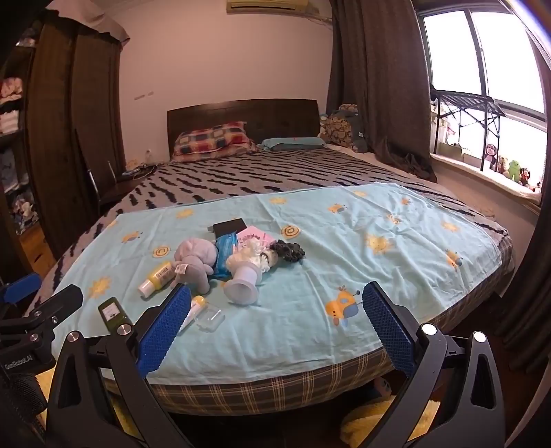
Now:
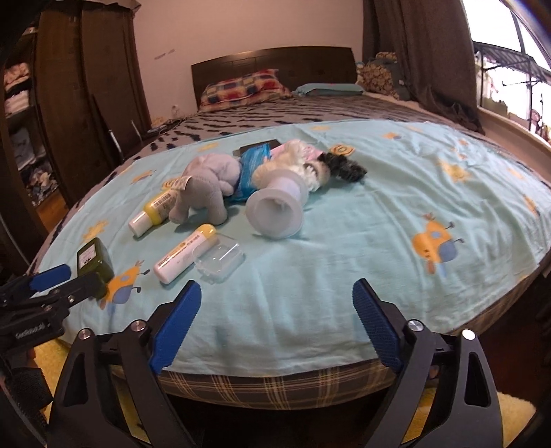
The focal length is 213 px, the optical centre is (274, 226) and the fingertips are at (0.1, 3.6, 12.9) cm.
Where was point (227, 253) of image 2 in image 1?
[214, 316]
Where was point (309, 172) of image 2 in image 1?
[263, 259]
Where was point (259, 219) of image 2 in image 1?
[231, 294]
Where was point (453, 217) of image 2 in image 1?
[361, 286]
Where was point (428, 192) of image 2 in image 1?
[347, 268]
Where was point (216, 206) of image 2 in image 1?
[203, 283]
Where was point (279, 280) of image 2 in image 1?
[244, 330]
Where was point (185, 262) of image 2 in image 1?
[188, 320]
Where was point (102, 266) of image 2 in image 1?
[126, 320]
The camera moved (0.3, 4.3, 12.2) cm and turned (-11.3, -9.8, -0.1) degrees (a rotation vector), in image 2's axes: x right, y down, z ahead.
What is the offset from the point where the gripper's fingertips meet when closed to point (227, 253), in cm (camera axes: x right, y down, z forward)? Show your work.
In image 1: (214, 316)
Lens distortion: too large to triangulate
Estimated depth ~ 16.8 cm
Right of the camera ~ -3.9 cm
Down from the camera ~ 2.1 cm
From the fingertips = (right, down, depth) - fingertips = (-3.9, 2.1, 16.8) - (0.1, 3.6, 12.9) = (-4.0, -1.5, 3.9) cm
Would the fingertips close on that exact spot? no
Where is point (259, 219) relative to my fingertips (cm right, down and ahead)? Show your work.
In image 1: (231, 294)
Lens distortion: too large to triangulate
Estimated depth ~ 17.9 cm
Right of the camera = (x - centre x) * depth / focal length = (259 - 274) * 17.9 / 213 = -1.3 cm
Down from the camera = (y - centre y) * depth / focal length = (219 - 226) * 17.9 / 213 = -0.6 cm
From the fingertips = (right, down, depth) - fingertips = (-1.3, -0.6, 17.9) - (0.1, 3.6, 12.9) = (-1.4, -4.2, 5.0) cm
Would the fingertips close on that exact spot? no
